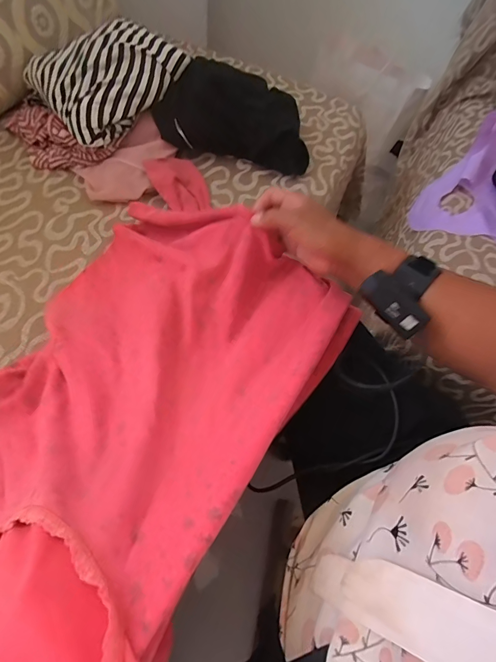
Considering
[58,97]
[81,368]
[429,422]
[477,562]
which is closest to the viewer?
[477,562]

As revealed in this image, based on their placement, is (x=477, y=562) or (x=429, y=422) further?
(x=429, y=422)

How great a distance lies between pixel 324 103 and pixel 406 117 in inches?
11.91

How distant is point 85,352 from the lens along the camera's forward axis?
39.2 cm

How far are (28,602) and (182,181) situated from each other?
0.514 meters

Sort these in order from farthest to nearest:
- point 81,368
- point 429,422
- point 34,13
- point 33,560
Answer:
point 34,13
point 429,422
point 81,368
point 33,560

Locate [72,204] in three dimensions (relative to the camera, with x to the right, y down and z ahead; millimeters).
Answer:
(-258, -186, 549)

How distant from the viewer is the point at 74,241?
20.38 inches

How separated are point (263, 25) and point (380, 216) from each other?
2.449 feet

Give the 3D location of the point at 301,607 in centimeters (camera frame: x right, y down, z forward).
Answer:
(4.5, 23.5, 31.8)

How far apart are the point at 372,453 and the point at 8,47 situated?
0.781 meters

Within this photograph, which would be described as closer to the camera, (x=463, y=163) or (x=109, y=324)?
(x=109, y=324)

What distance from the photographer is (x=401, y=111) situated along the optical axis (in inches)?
34.80

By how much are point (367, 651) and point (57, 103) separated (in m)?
0.711

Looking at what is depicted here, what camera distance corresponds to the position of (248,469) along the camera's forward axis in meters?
0.288

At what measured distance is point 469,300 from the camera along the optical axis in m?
0.358

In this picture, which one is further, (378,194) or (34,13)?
(378,194)

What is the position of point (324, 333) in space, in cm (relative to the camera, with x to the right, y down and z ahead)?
(8.1, 0.2, 39.8)

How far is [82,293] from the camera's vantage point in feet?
1.486

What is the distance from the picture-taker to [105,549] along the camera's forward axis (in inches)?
9.87

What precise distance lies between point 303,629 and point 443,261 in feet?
1.714

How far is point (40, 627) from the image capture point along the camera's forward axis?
210 millimetres

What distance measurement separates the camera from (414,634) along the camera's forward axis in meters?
0.215
